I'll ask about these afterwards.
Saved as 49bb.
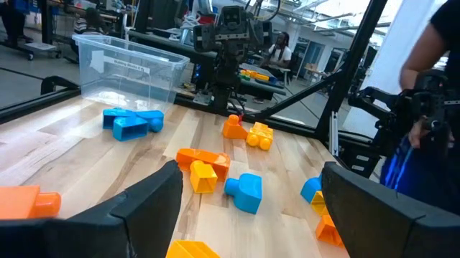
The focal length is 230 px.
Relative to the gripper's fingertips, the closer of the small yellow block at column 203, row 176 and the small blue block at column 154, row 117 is the small yellow block.
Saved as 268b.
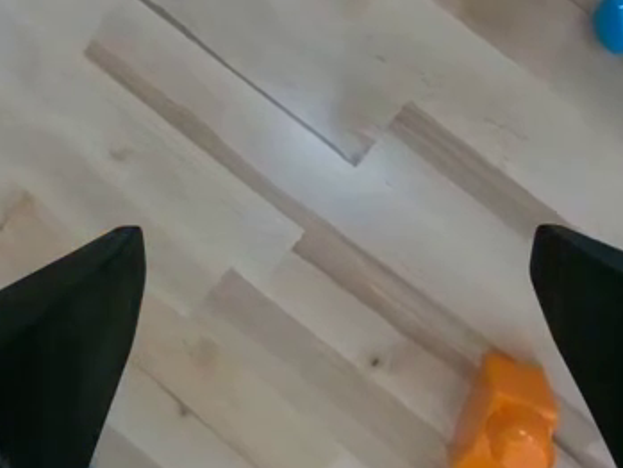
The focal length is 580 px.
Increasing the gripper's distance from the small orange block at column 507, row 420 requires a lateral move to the left.
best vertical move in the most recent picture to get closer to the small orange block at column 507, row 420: down
